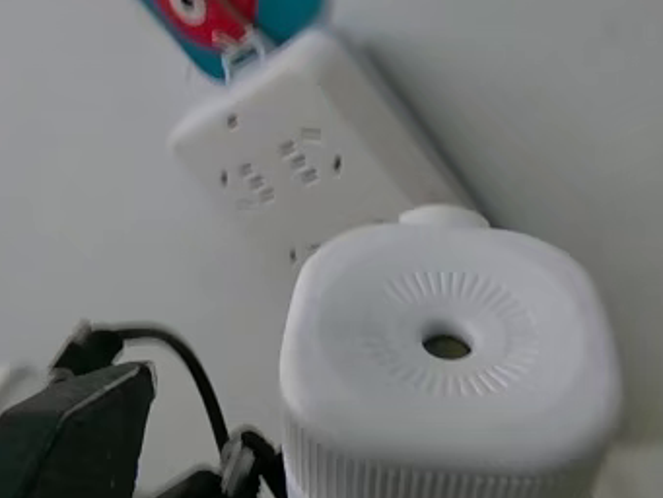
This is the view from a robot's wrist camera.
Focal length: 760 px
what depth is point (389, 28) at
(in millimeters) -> 249 millimetres
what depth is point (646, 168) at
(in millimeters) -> 238 millimetres
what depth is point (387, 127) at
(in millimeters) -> 252 millimetres
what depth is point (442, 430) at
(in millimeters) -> 92 millimetres
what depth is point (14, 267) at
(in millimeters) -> 467 millimetres
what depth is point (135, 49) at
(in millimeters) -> 303 millimetres
